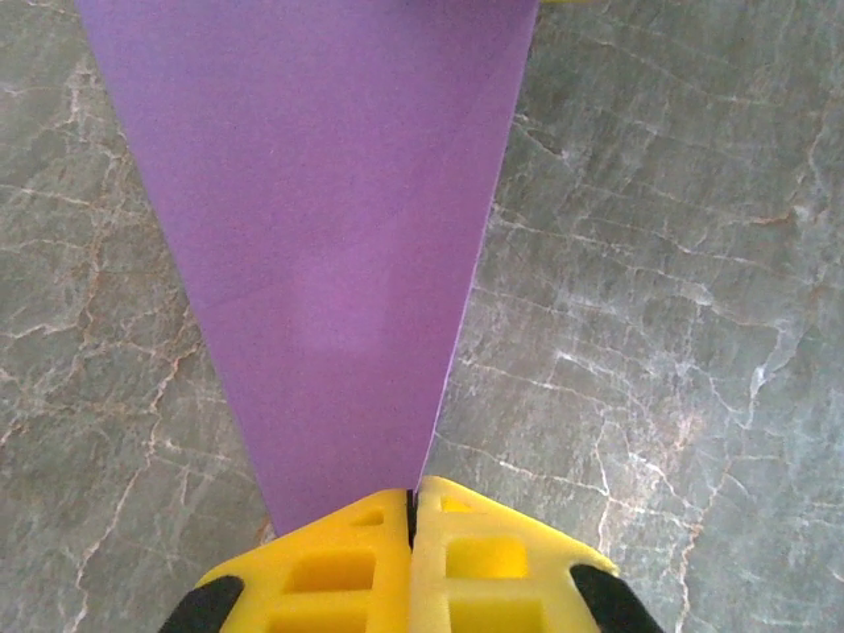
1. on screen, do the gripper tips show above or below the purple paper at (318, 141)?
below
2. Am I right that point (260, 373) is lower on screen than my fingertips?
nope
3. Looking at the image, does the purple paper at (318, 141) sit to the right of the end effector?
nope
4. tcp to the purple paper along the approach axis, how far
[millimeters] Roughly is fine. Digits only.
55
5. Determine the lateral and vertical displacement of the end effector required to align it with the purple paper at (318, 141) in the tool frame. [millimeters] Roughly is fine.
left: 24 and up: 57
